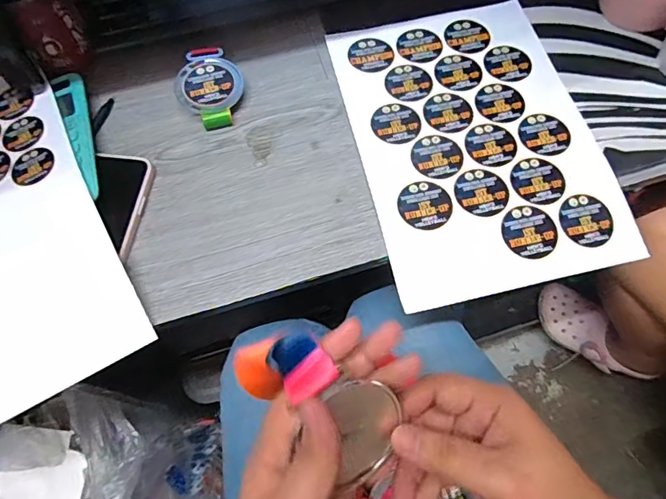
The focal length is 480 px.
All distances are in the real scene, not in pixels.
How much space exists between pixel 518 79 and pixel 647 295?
13.11 inches

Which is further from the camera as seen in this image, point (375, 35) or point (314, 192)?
point (375, 35)

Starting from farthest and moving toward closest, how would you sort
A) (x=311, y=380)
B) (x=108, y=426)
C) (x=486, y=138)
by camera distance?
(x=108, y=426)
(x=486, y=138)
(x=311, y=380)

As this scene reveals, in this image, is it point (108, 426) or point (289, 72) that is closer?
point (289, 72)

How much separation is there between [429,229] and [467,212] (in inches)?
1.42

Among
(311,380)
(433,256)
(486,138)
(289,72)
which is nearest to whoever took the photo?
(311,380)

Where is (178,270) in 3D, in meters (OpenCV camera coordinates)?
(-0.128, 0.017, 0.402)

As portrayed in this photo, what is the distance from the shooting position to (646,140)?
42.6cm

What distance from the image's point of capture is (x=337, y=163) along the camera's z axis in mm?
434

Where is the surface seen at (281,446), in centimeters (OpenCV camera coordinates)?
(-2.5, 9.4, 23.8)

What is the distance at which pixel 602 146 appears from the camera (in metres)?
0.426

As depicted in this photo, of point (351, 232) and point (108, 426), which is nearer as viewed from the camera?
point (351, 232)

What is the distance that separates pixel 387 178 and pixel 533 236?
0.131m

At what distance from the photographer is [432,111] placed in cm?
44.8

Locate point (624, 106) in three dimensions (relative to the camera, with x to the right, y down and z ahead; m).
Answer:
(0.272, -0.134, 0.438)

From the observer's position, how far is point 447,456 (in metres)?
0.250

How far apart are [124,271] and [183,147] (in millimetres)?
136

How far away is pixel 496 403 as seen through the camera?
0.881ft

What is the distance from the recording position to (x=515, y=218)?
0.402 metres

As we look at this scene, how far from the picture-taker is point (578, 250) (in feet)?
1.288

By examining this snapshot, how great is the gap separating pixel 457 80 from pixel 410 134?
81 millimetres

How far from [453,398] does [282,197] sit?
232 mm

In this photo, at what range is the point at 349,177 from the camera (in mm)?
427
